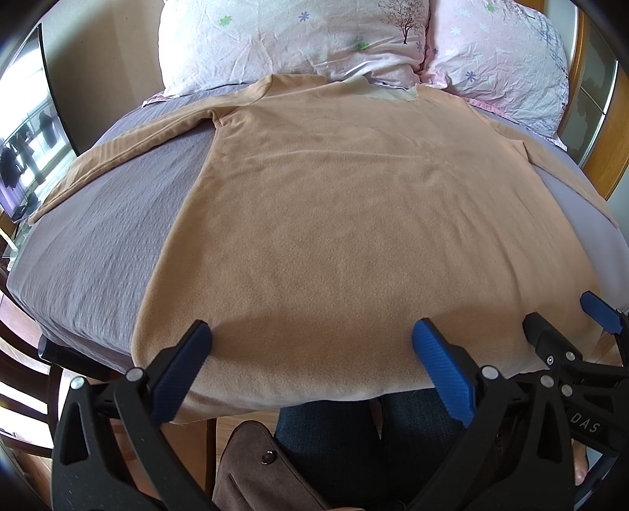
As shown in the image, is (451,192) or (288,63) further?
(288,63)

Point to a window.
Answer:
[19, 157]

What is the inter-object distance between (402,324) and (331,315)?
3.7 cm

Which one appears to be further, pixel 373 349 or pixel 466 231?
pixel 466 231

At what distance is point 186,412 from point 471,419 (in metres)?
0.139

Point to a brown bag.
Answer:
[254,471]

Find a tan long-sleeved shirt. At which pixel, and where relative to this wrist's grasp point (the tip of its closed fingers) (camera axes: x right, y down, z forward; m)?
(354, 221), offset (0.026, -0.058, 0.023)

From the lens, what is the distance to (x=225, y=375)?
0.335ft

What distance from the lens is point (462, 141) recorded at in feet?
0.757

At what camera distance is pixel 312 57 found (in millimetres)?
303

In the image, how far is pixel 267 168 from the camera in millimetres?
185

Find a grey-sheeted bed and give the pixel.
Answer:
(97, 243)

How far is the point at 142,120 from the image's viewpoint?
0.302 m

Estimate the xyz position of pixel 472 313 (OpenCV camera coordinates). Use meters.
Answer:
(0.092, 0.033, 0.116)

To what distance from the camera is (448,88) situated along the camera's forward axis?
1.150ft

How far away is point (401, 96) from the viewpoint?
32.1 cm

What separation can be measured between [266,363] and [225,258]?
0.214 ft

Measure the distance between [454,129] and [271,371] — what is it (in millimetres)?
338

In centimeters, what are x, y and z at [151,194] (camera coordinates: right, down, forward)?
(-14.6, -5.7, 17.8)

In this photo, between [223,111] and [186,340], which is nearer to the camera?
[186,340]

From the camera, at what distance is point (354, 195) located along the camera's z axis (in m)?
0.167
